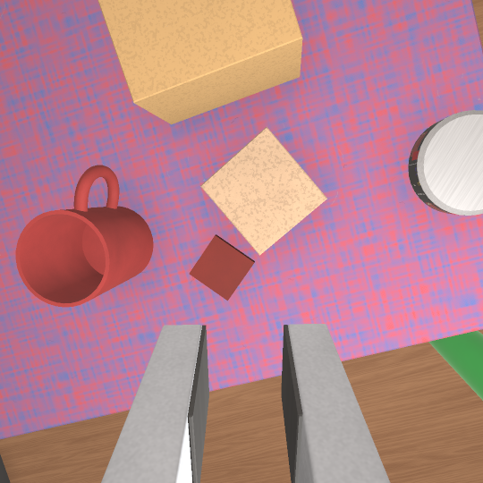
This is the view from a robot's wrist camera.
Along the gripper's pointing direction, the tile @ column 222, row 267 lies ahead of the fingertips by 27.1 cm.
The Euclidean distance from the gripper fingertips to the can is 30.8 cm.
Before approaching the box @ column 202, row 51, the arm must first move 2.8 cm to the left and 7.7 cm up.
